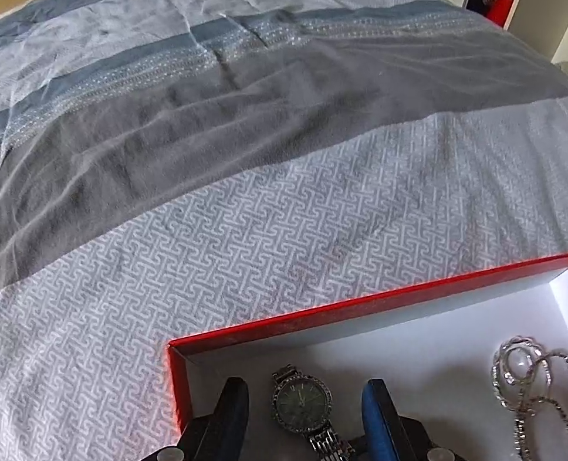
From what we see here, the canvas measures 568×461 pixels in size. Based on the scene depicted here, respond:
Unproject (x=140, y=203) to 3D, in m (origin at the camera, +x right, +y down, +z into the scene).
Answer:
(-0.082, -0.018, 0.198)

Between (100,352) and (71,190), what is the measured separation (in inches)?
4.53

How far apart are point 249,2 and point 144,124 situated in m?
0.294

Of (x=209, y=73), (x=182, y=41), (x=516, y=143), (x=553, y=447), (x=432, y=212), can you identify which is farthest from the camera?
(x=182, y=41)

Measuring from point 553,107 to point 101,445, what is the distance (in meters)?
0.468

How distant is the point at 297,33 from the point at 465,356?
338mm

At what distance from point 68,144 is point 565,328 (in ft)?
1.160

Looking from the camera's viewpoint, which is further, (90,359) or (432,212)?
(432,212)

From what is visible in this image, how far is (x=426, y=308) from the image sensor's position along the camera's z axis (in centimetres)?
14.3

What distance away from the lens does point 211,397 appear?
131mm

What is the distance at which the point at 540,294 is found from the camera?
0.537 feet

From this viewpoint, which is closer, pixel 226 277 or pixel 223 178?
pixel 226 277

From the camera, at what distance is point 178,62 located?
0.996 feet

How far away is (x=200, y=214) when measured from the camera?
189mm

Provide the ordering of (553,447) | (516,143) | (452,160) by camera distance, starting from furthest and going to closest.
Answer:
(516,143), (452,160), (553,447)

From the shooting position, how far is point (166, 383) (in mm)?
140

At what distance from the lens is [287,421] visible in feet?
0.411

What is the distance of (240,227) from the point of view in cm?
18.4

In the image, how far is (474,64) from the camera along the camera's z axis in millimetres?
331

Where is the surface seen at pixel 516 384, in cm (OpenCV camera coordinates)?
(11.4, 7.1, 13.8)

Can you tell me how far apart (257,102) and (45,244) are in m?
0.171

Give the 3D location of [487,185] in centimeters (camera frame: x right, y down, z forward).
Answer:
(13.1, -3.5, 20.9)

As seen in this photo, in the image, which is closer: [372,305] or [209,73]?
[372,305]
